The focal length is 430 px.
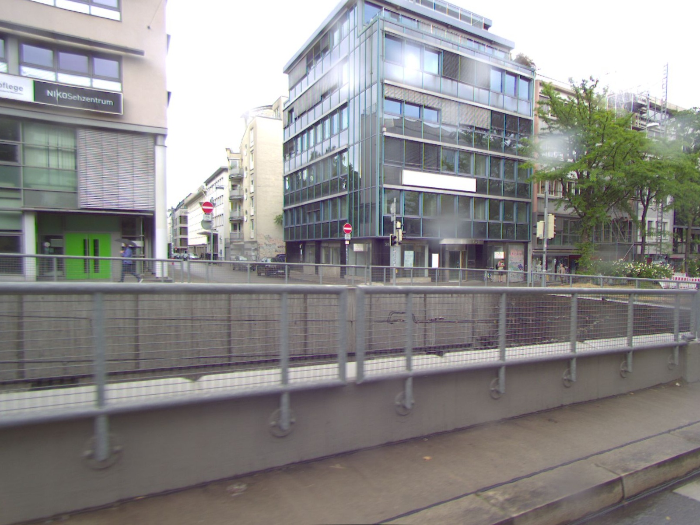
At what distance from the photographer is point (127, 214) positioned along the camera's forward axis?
21.6m

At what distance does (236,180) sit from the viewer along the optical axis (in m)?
60.4

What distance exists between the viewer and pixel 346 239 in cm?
2608

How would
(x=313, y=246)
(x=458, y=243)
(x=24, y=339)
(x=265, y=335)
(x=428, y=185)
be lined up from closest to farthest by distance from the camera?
(x=24, y=339) < (x=265, y=335) < (x=428, y=185) < (x=458, y=243) < (x=313, y=246)

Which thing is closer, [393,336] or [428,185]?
[393,336]

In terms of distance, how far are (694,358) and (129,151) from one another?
2174 cm

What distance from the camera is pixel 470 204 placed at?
101 ft

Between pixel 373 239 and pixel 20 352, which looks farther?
pixel 373 239

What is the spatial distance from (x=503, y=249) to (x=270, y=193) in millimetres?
30831

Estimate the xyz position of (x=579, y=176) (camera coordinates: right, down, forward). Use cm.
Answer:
(1620, -584, 2980)

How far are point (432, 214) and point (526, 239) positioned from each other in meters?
10.3

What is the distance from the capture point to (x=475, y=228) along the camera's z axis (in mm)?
31215

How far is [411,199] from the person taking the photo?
1241 inches

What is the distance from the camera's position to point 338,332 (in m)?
12.0

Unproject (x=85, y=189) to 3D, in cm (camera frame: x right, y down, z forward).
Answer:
(-1175, -313, 1963)

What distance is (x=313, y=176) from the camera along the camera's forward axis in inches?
1401

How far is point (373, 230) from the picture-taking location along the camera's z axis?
26786mm

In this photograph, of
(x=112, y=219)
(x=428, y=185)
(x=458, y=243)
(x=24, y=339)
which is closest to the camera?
(x=24, y=339)

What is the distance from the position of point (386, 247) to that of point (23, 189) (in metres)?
18.4

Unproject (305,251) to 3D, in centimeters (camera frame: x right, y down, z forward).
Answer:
(-403, -97, 3916)

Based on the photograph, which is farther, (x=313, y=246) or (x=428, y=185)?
(x=313, y=246)

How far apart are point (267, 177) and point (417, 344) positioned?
1725 inches

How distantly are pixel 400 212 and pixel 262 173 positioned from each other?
98.6 ft
